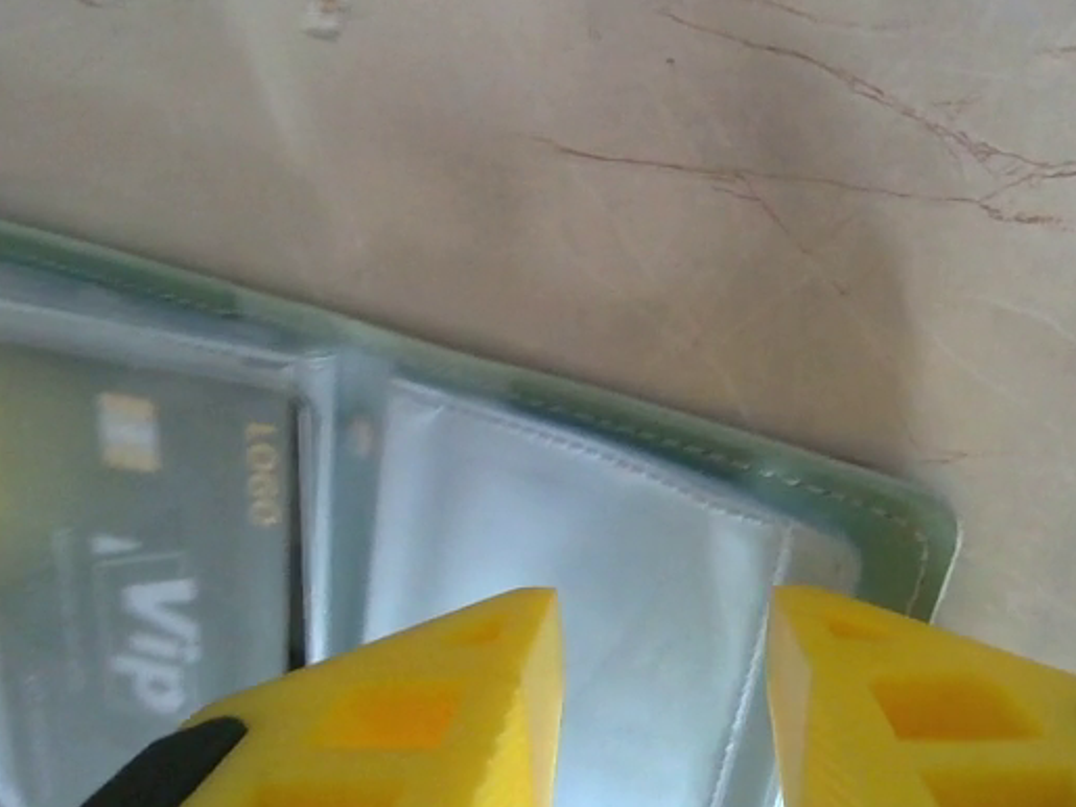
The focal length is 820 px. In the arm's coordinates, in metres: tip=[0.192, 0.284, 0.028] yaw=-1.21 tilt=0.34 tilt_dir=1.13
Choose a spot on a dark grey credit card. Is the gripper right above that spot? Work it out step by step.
Dark grey credit card: pixel (141, 483)
Spot straight below the gripper: (684, 574)
Gap right in the picture ≈ -0.080 m
Gap up in the picture ≈ 0.008 m
Picture right, in the arm's axes = (cos(yaw), sin(yaw)) = (cos(-1.21), sin(-1.21)) = (0.353, -0.936)
Picture up, in the arm's axes = (-sin(yaw), cos(yaw)) = (0.936, 0.353)
Move = gap right × picture right + gap up × picture up = -0.080 × (0.353, -0.936) + 0.008 × (0.936, 0.353) = (-0.021, 0.078) m
New position = tip + move = (0.192, 0.284) + (-0.021, 0.078) = (0.171, 0.362) m
Length of the move = √((-0.021)² + 0.078²) = 0.081 m
Lined up (within 0.02 m)? 0.081 ≥ 0.02, so no
